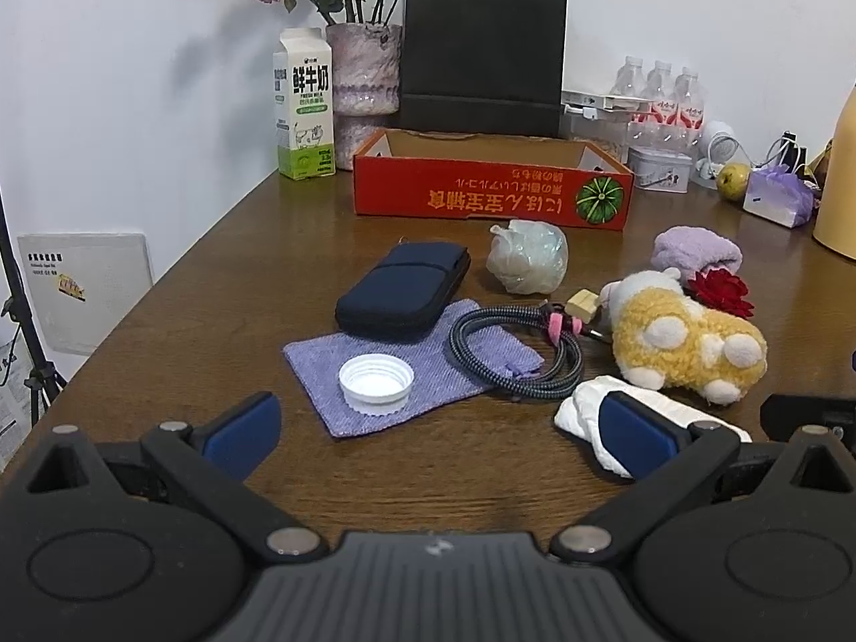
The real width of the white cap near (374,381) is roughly 3.9 cm.
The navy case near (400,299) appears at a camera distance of 33.3 cm.
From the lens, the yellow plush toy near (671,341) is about 26.6 cm away.
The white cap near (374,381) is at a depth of 26.7 cm.
